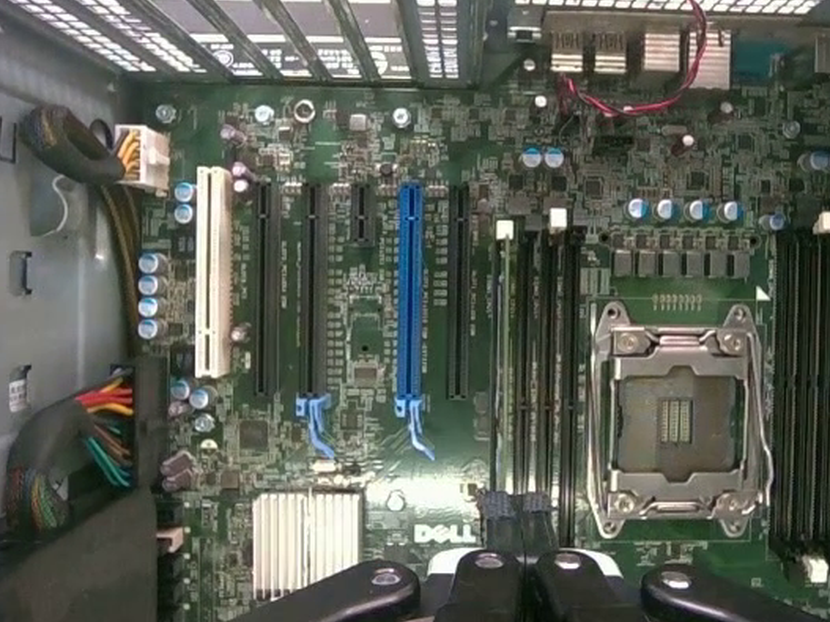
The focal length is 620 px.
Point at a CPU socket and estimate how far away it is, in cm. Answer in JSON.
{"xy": [676, 419], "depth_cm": 27.1}
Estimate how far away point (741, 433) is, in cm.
27.3
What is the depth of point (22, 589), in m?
0.172
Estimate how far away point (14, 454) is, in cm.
19.9
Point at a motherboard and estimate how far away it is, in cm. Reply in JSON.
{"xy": [430, 301], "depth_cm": 27.0}
